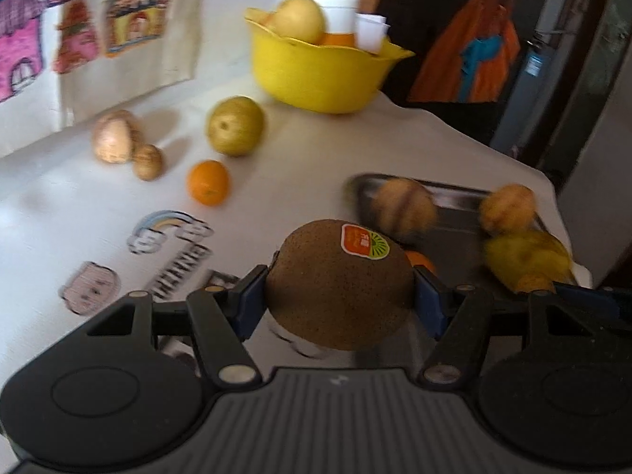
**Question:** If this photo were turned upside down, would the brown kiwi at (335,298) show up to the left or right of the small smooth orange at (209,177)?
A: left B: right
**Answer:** A

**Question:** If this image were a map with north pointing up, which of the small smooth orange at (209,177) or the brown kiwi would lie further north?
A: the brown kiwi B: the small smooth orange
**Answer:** B

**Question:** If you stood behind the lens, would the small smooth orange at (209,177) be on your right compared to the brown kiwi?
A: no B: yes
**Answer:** A

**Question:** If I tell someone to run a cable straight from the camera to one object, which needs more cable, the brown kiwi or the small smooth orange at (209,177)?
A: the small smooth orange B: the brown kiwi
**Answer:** A

